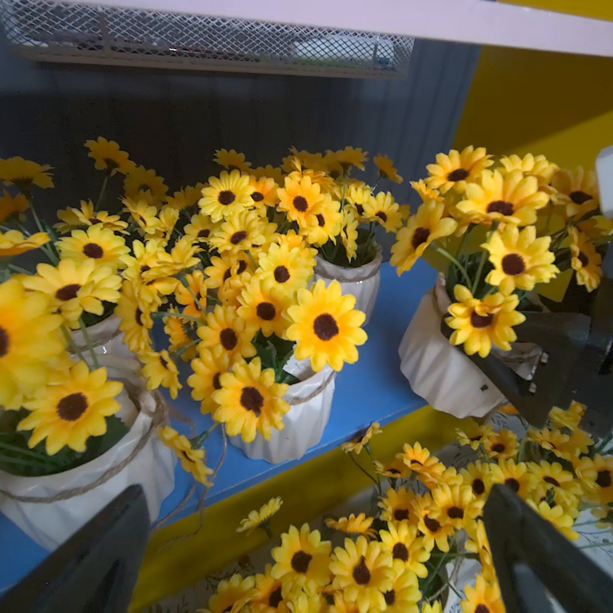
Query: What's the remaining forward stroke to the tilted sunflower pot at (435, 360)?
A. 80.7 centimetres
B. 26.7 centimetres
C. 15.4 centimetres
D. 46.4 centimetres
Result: C
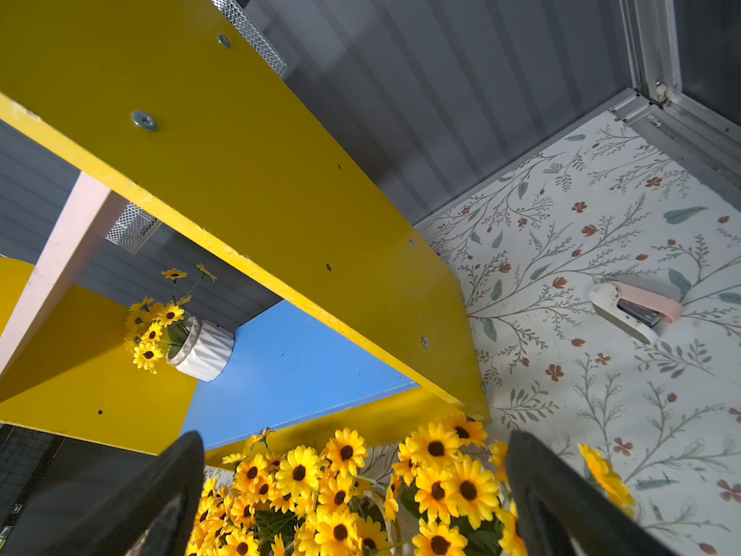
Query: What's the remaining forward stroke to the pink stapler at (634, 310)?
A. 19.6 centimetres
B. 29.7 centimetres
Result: A
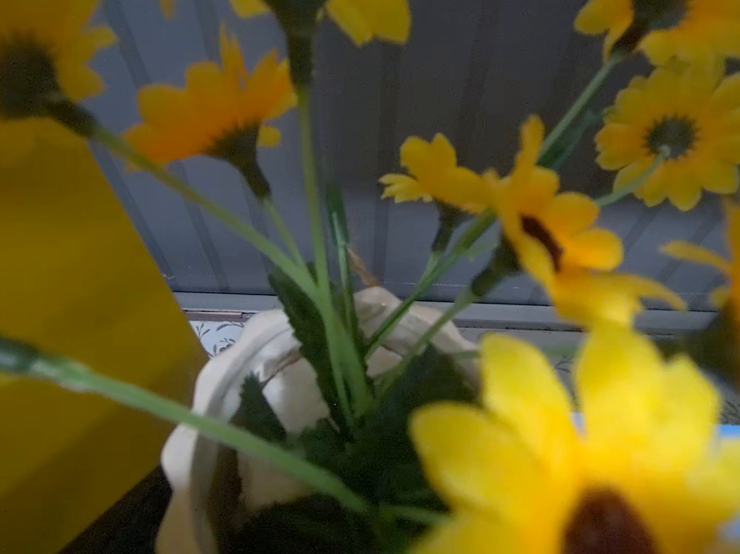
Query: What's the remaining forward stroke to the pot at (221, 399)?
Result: 0.8 centimetres.
